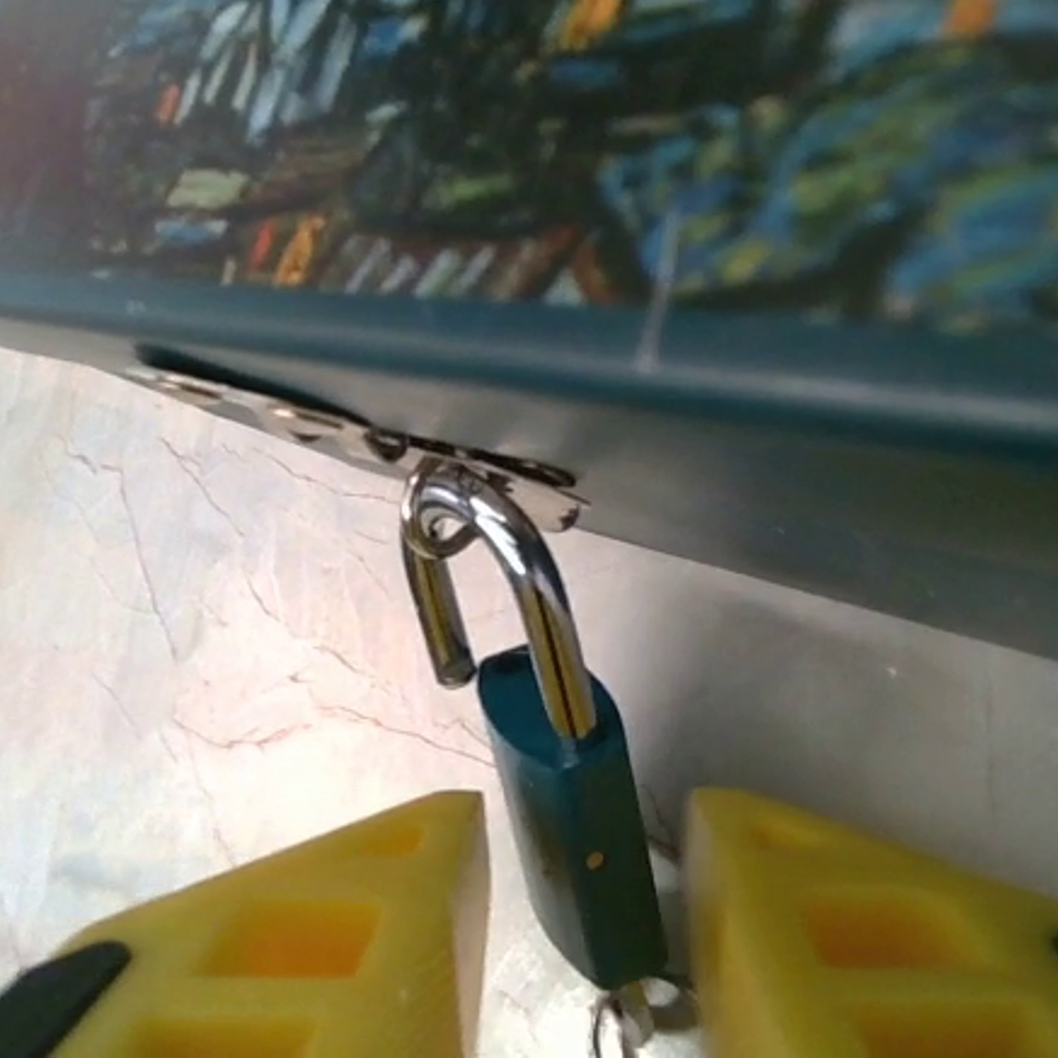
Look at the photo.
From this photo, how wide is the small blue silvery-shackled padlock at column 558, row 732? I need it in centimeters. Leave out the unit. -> 1.2
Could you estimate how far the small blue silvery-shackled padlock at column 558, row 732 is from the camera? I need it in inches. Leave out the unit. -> 3.3
